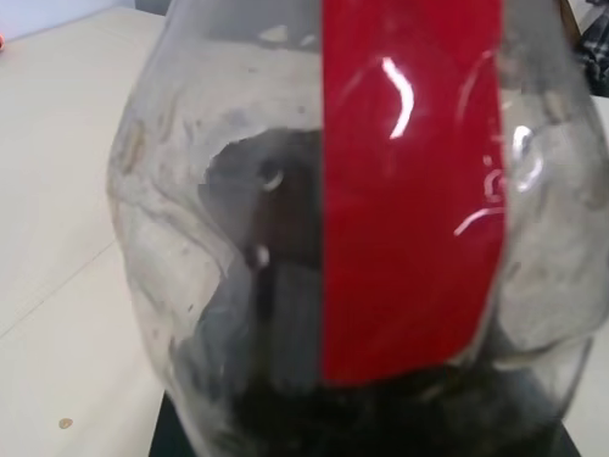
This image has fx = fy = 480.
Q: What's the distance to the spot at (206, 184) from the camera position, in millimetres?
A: I'd estimate 137 millimetres.
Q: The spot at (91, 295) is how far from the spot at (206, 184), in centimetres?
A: approx 17.9 centimetres
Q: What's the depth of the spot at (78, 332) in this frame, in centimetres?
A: I'd say 25.8 centimetres.
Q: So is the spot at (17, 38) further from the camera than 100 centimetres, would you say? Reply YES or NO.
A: NO
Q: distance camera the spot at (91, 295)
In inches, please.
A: Roughly 10.9 inches.
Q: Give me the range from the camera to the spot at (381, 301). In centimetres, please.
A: It's about 9.1 centimetres away.
